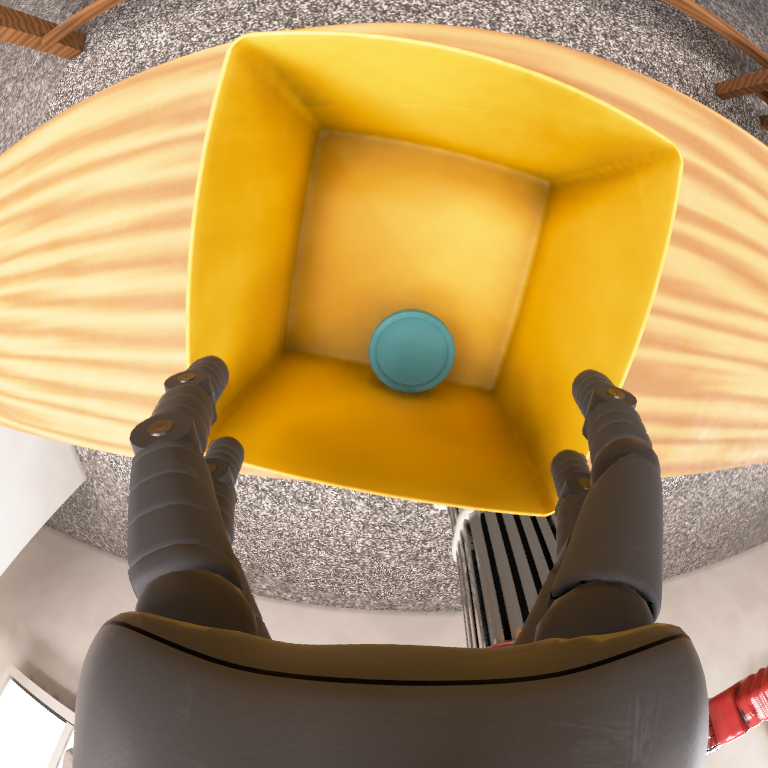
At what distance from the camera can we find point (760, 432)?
360 millimetres

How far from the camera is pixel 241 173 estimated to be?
15.8 centimetres

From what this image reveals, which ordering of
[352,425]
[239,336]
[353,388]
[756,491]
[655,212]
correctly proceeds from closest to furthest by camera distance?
[655,212] < [239,336] < [352,425] < [353,388] < [756,491]

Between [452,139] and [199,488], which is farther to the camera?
[452,139]

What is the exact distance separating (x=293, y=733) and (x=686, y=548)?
9.522 feet

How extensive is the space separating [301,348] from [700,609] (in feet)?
10.134

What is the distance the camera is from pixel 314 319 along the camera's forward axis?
1.083 ft

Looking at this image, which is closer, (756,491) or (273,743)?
(273,743)

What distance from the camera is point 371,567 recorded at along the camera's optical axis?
1695mm

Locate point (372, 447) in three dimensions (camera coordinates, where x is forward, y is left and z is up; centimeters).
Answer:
(22.3, 0.7, -4.0)

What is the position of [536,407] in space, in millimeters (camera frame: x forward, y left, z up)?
(247, -113, -17)

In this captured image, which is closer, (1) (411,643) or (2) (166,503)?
(2) (166,503)

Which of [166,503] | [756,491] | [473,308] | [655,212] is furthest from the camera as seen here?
[756,491]

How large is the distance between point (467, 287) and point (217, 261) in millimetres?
220

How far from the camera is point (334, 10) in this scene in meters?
0.718

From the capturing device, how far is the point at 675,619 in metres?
1.471

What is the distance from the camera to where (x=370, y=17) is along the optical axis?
731mm

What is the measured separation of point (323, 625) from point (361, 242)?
7.086 ft

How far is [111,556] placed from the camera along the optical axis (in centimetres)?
193.5

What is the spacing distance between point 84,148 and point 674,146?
545 millimetres

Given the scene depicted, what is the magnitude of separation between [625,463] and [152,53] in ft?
5.757

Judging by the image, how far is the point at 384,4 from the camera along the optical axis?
704 millimetres

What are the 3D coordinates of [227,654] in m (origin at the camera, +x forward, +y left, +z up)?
(0.028, 0.017, -0.029)
